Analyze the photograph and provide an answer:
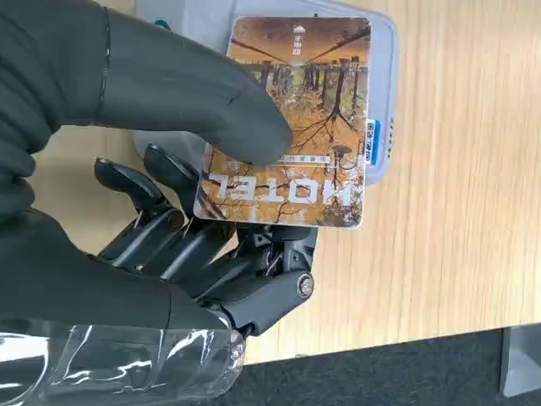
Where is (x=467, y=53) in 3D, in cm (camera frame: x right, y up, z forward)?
(13.4, 10.2, 24.3)

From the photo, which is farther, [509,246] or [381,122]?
[509,246]

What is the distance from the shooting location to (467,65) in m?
0.24

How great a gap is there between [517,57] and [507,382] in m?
1.27

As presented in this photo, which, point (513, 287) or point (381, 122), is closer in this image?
point (381, 122)

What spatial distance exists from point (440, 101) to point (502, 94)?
58 millimetres

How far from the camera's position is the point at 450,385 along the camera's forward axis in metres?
1.13

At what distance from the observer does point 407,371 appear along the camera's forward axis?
107.3 centimetres

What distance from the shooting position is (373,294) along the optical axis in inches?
8.98

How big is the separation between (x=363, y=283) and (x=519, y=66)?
0.650 ft

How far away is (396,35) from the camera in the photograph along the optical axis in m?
0.19

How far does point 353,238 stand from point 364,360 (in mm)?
935

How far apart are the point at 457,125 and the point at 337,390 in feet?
3.15

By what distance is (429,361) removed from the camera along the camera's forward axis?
109.7cm

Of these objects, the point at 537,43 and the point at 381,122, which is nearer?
the point at 381,122

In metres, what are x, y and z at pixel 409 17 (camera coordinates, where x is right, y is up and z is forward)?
(0.088, 0.117, 0.227)

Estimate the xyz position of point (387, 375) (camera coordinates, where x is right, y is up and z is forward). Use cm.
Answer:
(34.4, -50.8, 105.4)

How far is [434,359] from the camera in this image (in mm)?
1101

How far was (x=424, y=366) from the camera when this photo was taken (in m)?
1.09

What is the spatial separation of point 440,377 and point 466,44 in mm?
1163

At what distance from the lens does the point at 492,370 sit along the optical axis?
46.75 inches
